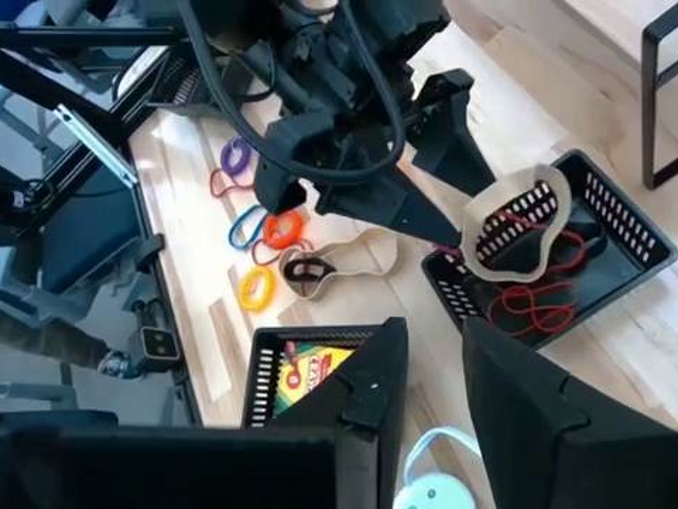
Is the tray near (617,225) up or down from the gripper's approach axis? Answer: Move the gripper down.
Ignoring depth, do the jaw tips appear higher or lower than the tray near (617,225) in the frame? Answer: In the frame, the jaw tips appear lower than the tray near (617,225).
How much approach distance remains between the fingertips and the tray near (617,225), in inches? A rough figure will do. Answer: That'd be 10 inches.
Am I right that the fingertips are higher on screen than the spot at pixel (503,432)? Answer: Yes.
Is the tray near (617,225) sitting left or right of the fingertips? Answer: Right, no doubt.
